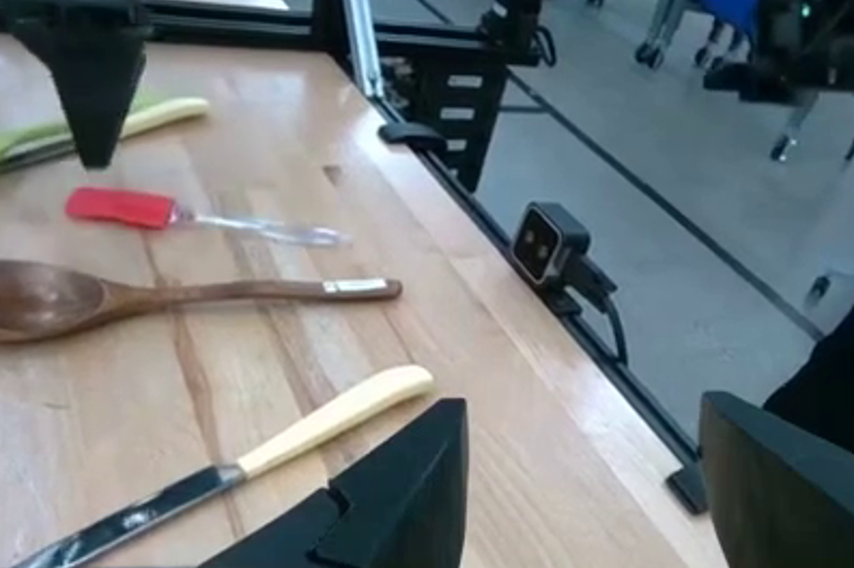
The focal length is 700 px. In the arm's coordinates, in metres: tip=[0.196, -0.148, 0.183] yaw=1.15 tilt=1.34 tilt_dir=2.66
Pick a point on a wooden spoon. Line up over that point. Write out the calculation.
Wooden spoon: pixel (7, 300)
Going straight down, the gripper lands: below the picture
Offset right in the picture ≈ -0.217 m
Offset up in the picture ≈ 0.194 m
Picture right, in the arm's axes = (cos(yaw), sin(yaw)) = (cos(1.15), sin(1.15)) = (0.408, 0.913)
Picture up, in the arm's axes = (-sin(yaw), cos(yaw)) = (-0.913, 0.408)
Move = offset right × picture right + offset up × picture up = -0.217 × (0.408, 0.913) + 0.194 × (-0.913, 0.408) = (-0.266, -0.119) m
New position = tip + move = (0.196, -0.148) + (-0.266, -0.119) = (-0.070, -0.267) m
Length of the move = √((-0.266)² + (-0.119)²) = 0.291 m
Lined up before the move (within 0.02 m)? 0.291 ≥ 0.02, so no
